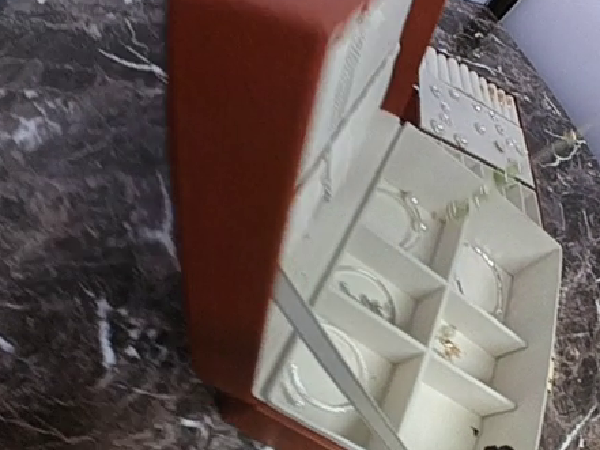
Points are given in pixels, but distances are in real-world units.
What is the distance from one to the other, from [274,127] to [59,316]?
0.686ft

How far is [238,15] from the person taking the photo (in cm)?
6.2

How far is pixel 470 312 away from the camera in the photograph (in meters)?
0.304

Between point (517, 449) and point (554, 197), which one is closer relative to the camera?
point (517, 449)

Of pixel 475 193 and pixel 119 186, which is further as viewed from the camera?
pixel 475 193

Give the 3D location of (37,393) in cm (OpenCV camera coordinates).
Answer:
(-13.6, 8.5, 20.3)

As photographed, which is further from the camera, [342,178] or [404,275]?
[404,275]

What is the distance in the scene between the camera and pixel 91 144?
0.285 m

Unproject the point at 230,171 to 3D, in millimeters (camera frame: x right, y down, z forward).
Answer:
(-13, -10, 87)

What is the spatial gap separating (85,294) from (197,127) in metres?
0.196

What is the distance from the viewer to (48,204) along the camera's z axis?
0.834ft

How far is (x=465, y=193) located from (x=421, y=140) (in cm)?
5.6

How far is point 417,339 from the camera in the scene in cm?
28.6

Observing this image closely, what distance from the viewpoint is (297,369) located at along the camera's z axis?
0.874ft

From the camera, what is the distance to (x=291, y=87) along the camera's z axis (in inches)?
2.69

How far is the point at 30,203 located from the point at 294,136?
0.779ft

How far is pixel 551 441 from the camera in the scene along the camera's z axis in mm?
315

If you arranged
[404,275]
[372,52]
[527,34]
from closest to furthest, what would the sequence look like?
[372,52], [404,275], [527,34]

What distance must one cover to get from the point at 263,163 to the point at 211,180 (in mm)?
14

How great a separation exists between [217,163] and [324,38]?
0.035m

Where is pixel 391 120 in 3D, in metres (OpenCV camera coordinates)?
(0.064, -0.074, 0.320)

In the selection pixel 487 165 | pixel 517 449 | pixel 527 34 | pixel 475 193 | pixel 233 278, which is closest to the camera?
pixel 233 278

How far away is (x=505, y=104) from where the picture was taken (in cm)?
49.8
